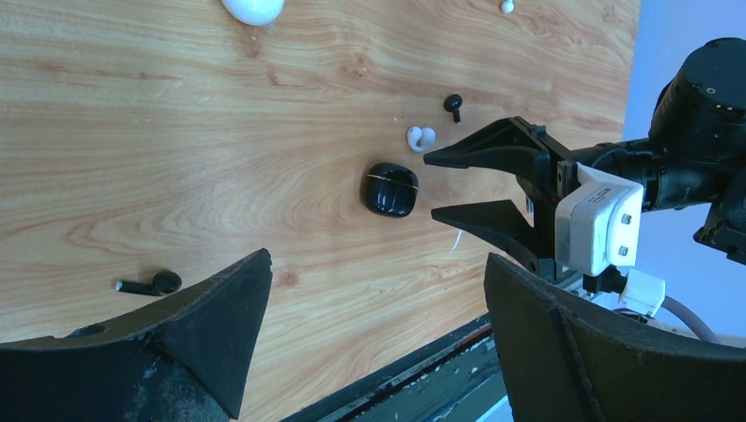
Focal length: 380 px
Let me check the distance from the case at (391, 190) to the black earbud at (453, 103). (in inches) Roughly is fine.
The estimated distance from the black earbud at (453, 103) to the case is 5 in.
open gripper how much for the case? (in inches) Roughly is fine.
To grasp the case, the gripper must open about 2 in.
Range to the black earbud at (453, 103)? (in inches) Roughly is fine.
From the viewpoint of this photo, the black earbud at (453, 103) is 15 in away.
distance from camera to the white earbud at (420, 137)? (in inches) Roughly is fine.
The distance between the lens and the white earbud at (420, 137) is 13 in.
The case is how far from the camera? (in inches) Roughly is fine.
The case appears at a camera distance of 12 in.
